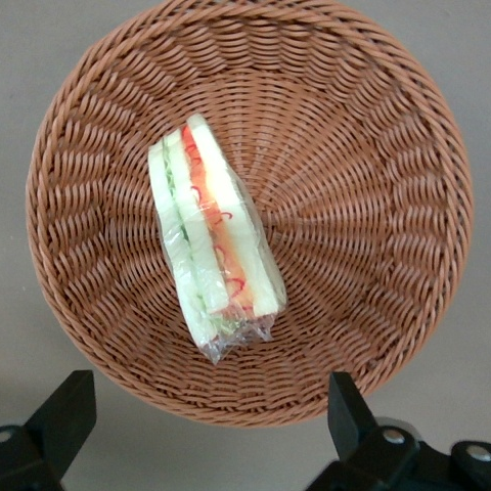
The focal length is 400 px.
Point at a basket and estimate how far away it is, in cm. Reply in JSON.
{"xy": [395, 184], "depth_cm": 28.9}
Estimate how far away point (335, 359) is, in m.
0.30
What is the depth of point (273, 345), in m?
0.33
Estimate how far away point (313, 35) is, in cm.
23.9
